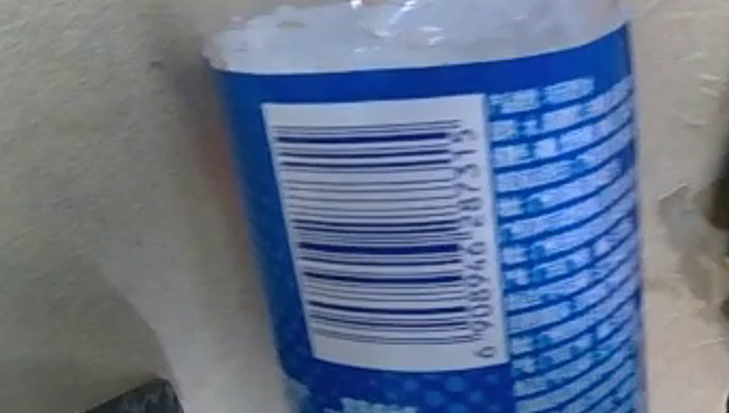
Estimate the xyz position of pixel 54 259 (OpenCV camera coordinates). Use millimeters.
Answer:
(-45, 8, 144)

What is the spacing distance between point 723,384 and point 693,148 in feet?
0.220

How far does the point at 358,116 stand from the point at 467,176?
0.013 m

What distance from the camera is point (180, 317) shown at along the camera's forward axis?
155 millimetres

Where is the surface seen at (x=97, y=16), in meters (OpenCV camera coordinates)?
(-0.036, -0.026, 0.134)

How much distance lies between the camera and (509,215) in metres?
0.102

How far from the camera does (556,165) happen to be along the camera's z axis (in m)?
0.102

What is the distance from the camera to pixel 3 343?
146mm

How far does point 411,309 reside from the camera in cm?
10.7

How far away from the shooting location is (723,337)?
21.0cm

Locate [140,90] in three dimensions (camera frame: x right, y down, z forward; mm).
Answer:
(-31, -16, 140)

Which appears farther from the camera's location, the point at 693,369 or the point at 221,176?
the point at 693,369

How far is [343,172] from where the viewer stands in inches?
4.08

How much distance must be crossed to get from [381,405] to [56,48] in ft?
0.217

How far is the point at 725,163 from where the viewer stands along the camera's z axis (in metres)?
0.191

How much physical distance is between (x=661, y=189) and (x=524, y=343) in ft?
0.298

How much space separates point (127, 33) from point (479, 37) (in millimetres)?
60

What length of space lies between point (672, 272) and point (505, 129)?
113 millimetres

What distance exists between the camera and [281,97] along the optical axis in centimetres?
10.4
